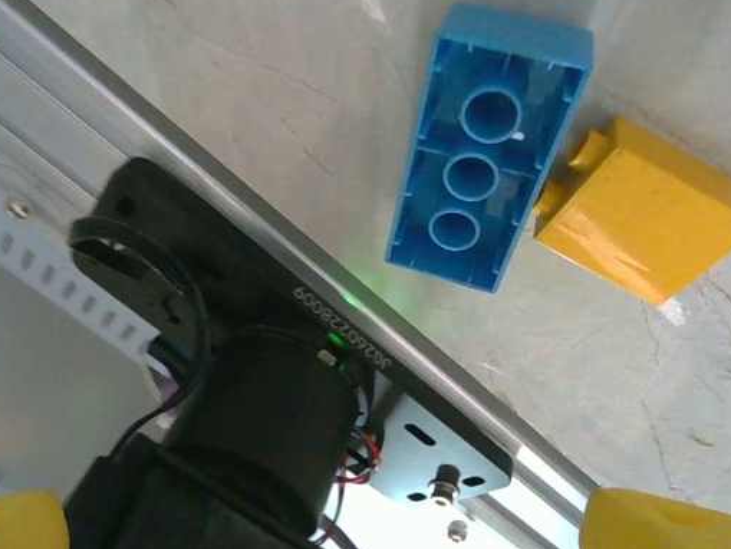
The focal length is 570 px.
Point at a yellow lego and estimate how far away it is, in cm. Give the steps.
Pixel: (639, 213)
Opposite edges: (568, 172), (721, 257)
Size in the image = sqrt((721 - 568)^2 + (257 - 172)^2) = 175 px
Actual size: about 4.1 cm
Distance = focal length * actual size / size in the image = 570 * 4.1 / 175 = 13.4 cm
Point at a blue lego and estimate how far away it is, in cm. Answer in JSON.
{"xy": [509, 74], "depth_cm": 11.6}
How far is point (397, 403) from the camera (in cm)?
22.8
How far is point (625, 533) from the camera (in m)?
0.080
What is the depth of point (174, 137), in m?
0.185
